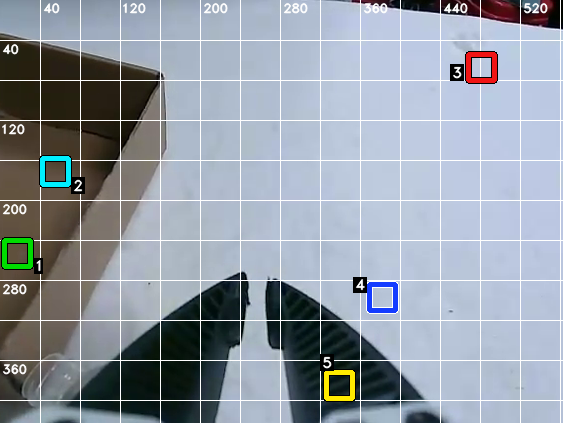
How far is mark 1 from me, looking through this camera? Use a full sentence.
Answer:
Mark 1 has a depth from the camera of 8.1 inches.
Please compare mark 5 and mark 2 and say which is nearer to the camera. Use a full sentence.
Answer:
Comparing how far mark 5 and mark 2 are from the camera, the nearer is mark 5.
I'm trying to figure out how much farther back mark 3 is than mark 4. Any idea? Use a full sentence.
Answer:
From the viewpoint, mark 3 is farther than mark 4 by approximately 6.8 inches.
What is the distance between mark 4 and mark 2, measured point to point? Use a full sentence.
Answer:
A string stretched from mark 4 to mark 2 would measure 7.3 inches.
